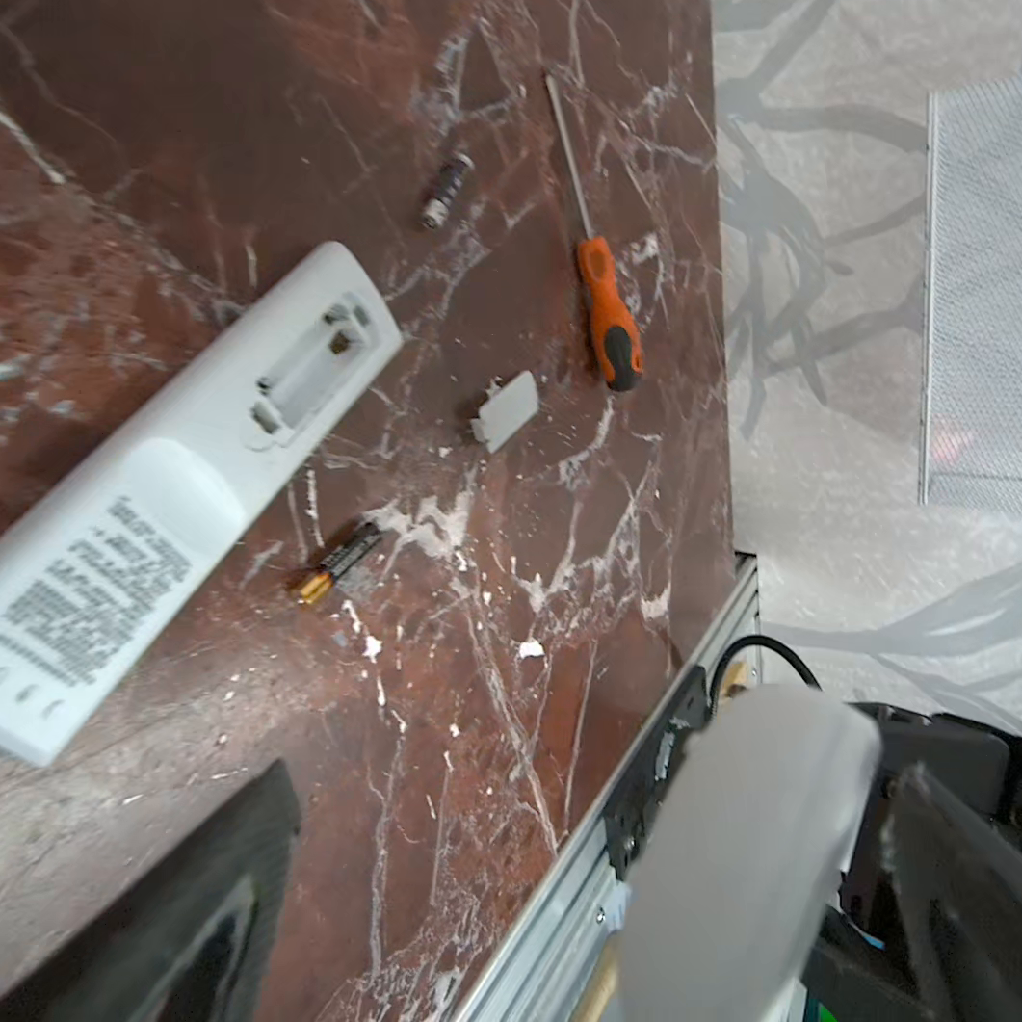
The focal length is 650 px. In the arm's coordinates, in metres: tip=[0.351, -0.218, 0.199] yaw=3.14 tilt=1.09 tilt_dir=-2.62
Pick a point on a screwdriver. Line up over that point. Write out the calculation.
Screwdriver: at (615, 333)
Spot straight below the gripper: (52, 637)
Gap right in the picture ≈ 0.310 m
Gap up in the picture ≈ 0.116 m
Picture right, in the arm's axes = (cos(yaw), sin(yaw)) = (cos(3.14), sin(3.14)) = (-1.000, 0.002)
Picture up, in the arm's axes = (-sin(yaw), cos(yaw)) = (-0.002, -1.000)
Move = gap right * picture right + gap up * picture up = 0.310 * (-1.000, 0.002) + 0.116 * (-0.002, -1.000) = (-0.310, -0.115) m
Goal = tip + move = (0.351, -0.218) + (-0.310, -0.115) = (0.041, -0.333) m
Length of the move = sqrt((-0.310)^2 + (-0.115)^2) = 0.331 m
Lined up before the move (within 0.02 m)? 0.331 >= 0.02, so no
